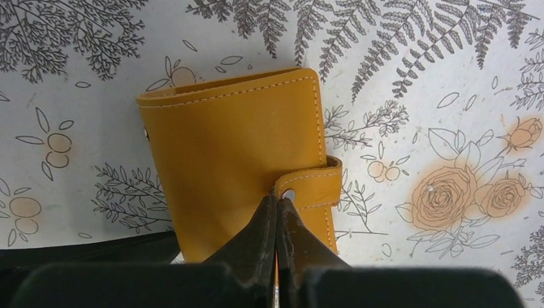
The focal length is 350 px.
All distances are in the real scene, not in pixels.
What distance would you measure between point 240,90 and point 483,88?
124 mm

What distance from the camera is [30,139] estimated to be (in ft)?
0.495

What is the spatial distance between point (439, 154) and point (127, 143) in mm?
156

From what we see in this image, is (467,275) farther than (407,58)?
No

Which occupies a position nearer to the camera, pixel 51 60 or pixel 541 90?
pixel 51 60

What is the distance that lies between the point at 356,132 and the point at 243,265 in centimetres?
11.2

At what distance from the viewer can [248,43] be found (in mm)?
150

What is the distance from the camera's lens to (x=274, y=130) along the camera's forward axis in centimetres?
15.1

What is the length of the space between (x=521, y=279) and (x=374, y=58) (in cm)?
19.3

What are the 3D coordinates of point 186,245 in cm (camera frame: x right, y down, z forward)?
(-4.1, 4.4, 16.7)

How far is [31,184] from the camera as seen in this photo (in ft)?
0.518

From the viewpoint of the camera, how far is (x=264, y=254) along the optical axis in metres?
0.085

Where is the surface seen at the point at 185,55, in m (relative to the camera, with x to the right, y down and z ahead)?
(-0.036, -0.041, 0.148)

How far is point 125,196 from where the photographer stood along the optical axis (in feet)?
0.547

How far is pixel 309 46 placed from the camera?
15.5 cm

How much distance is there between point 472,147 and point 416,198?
4.0 centimetres

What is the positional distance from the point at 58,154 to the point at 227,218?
7.9 centimetres

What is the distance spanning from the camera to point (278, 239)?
0.099 meters

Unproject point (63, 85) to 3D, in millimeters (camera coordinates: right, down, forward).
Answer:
(-85, -28, 145)

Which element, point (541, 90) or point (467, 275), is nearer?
point (467, 275)

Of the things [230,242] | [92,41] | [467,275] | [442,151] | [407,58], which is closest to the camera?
[467,275]

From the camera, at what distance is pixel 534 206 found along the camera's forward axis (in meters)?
0.210

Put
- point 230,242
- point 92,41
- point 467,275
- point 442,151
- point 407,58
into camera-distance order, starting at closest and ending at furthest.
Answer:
point 467,275 < point 230,242 < point 92,41 < point 407,58 < point 442,151
